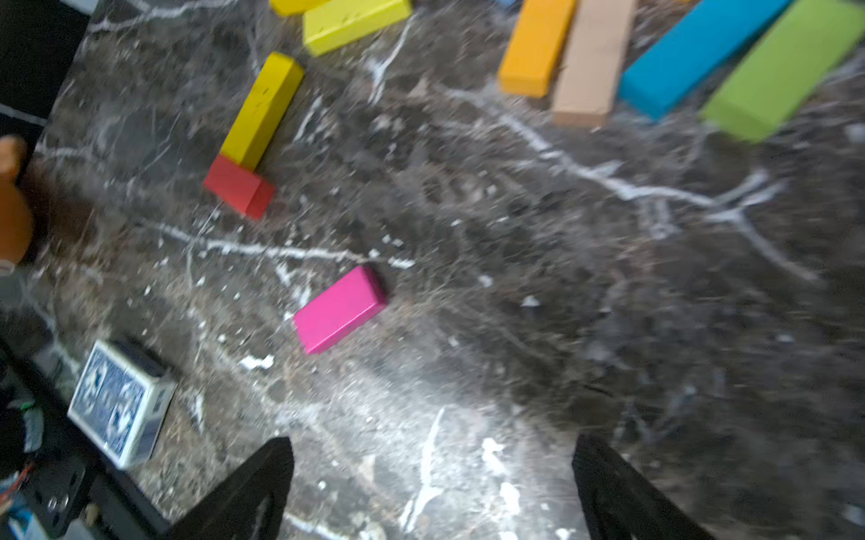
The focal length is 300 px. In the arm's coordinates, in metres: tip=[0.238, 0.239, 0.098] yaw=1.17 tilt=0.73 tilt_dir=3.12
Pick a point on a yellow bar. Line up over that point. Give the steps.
Yellow bar: at (261, 110)
Spot straight below the gripper: (477, 402)
Error right in the picture ≈ -0.169 m
Error up in the picture ≈ 0.206 m
Picture right, in the arm's axes = (cos(yaw), sin(yaw)) = (cos(1.17), sin(1.17)) = (0.390, 0.921)
Picture up, in the arm's axes = (-sin(yaw), cos(yaw)) = (-0.921, 0.390)
Move = error right · picture right + error up · picture up = -0.169 · (0.390, 0.921) + 0.206 · (-0.921, 0.390) = (-0.256, -0.075) m
Target = tip + move = (0.238, 0.239) + (-0.256, -0.075) = (-0.018, 0.164) m
Length of the move = √((-0.256)² + (-0.075)²) = 0.267 m
Already lined up (within 0.02 m)? 0.267 ≥ 0.02, so no
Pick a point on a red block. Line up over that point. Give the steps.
Red block: at (238, 186)
Spot straight below the gripper: (477, 402)
Error right in the picture ≈ -0.185 m
Error up in the picture ≈ 0.147 m
Picture right, in the arm's axes = (cos(yaw), sin(yaw)) = (cos(1.17), sin(1.17)) = (0.390, 0.921)
Picture up, in the arm's axes = (-sin(yaw), cos(yaw)) = (-0.921, 0.390)
Move = error right · picture right + error up · picture up = -0.185 · (0.390, 0.921) + 0.147 · (-0.921, 0.390) = (-0.208, -0.113) m
Target = tip + move = (0.238, 0.239) + (-0.208, -0.113) = (0.030, 0.126) m
Length of the move = √((-0.208)² + (-0.113)²) = 0.237 m
Already lined up (within 0.02 m)? 0.237 ≥ 0.02, so no
